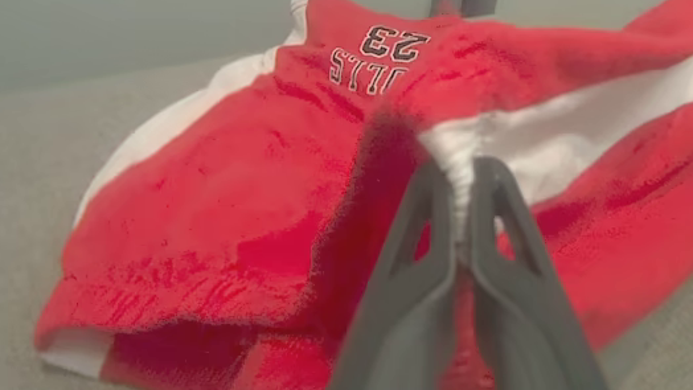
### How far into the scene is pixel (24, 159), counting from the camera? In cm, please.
The depth is 26.6 cm.

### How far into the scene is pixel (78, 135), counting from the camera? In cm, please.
The depth is 28.0 cm.

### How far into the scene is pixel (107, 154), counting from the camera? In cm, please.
The depth is 27.4 cm.

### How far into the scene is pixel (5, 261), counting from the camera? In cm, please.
The depth is 23.2 cm.

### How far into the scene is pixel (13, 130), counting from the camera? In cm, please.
The depth is 27.8 cm.

